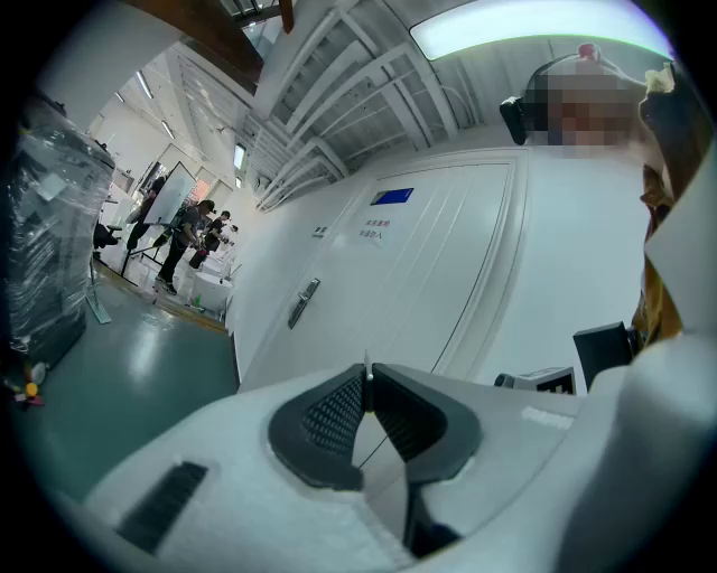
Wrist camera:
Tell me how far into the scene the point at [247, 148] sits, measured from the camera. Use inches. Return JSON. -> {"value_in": 86.8}
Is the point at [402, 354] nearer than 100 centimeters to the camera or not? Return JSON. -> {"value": true}
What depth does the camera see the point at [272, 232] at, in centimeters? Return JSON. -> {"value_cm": 266.6}
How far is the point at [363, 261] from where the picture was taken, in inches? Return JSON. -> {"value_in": 33.0}
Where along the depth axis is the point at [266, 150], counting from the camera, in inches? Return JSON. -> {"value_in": 87.2}
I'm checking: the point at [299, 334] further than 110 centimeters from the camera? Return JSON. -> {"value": false}
